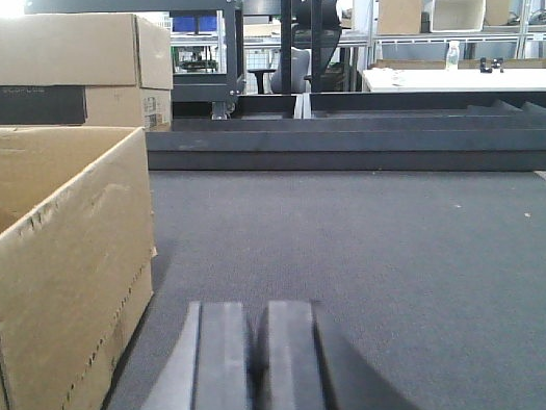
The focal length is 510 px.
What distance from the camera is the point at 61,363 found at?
0.333 metres

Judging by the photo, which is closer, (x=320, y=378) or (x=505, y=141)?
(x=320, y=378)

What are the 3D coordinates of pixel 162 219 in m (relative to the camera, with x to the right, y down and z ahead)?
(-0.170, 0.022, 0.791)

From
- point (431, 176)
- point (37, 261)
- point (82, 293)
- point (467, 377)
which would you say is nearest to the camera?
point (37, 261)

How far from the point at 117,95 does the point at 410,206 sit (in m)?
0.572

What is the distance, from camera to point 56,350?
0.323 meters

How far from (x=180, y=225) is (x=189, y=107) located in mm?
903

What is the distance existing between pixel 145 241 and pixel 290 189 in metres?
0.404

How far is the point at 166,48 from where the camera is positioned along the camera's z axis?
3.677ft

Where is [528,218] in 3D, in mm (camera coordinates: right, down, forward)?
(374, 19, 782)

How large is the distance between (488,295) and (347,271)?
0.509 ft

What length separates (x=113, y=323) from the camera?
1.436 feet

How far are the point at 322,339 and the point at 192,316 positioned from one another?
26mm

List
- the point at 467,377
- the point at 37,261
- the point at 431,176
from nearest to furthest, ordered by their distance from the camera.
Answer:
1. the point at 37,261
2. the point at 467,377
3. the point at 431,176

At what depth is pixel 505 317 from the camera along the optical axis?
545 millimetres

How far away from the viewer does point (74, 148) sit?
1.765 ft

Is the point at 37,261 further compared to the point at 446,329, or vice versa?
the point at 446,329

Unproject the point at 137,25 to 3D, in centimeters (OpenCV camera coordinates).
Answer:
(-25.2, -33.5, 95.3)

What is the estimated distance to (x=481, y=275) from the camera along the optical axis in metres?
0.626

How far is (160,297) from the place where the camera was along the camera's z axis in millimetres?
588

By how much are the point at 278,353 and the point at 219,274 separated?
1.815 feet

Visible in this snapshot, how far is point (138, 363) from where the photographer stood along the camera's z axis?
0.481 meters

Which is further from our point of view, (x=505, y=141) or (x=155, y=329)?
(x=505, y=141)
